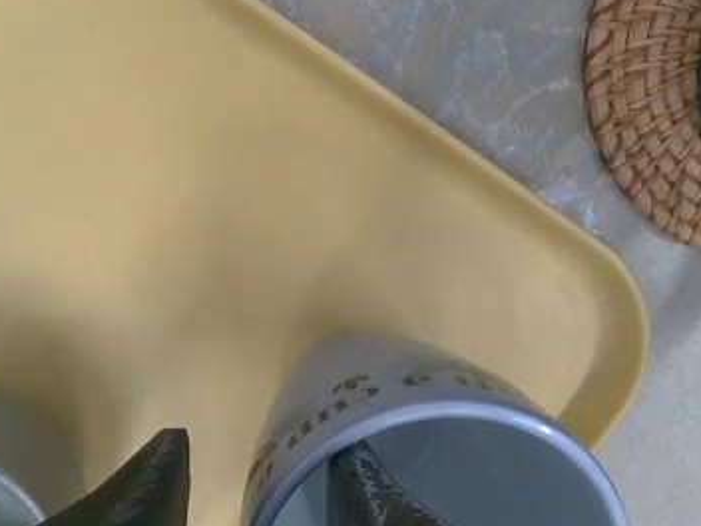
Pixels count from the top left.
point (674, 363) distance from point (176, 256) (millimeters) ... 147
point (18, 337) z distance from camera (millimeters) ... 198
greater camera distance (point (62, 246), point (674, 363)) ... point (674, 363)
